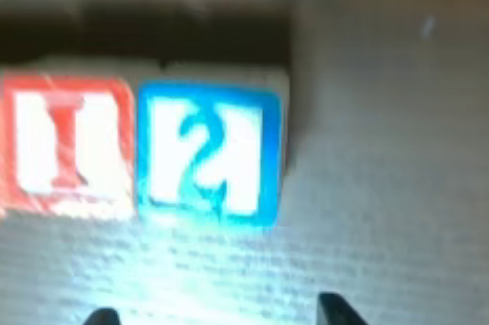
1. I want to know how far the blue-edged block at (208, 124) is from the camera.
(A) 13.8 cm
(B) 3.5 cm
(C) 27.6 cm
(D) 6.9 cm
A
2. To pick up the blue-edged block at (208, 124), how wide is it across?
3.0 cm.
